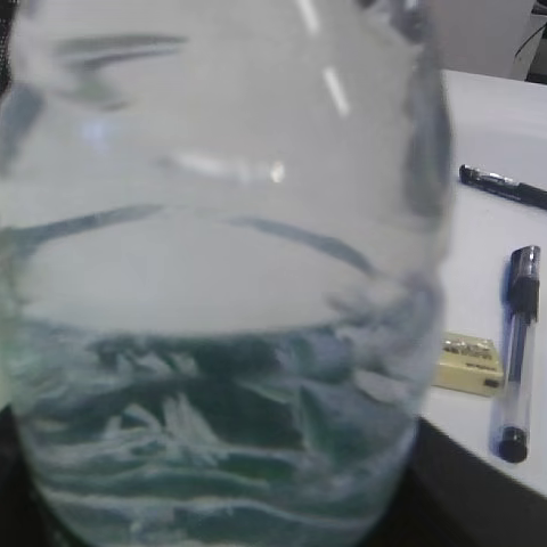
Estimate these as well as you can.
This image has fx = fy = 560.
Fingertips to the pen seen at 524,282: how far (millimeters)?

About 223 mm.

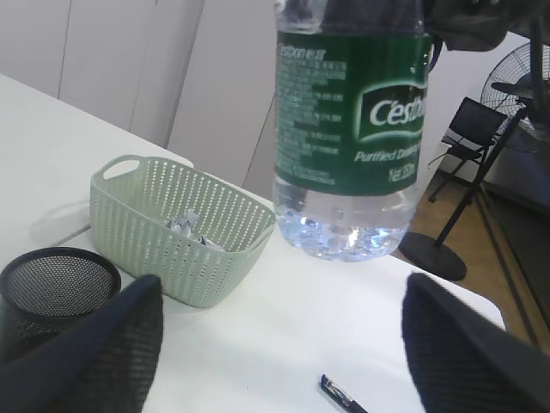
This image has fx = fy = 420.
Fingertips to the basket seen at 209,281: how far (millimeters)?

About 375 mm.

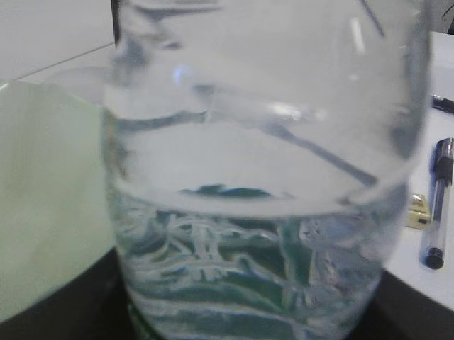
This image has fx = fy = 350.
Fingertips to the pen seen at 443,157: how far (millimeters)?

About 229 mm.

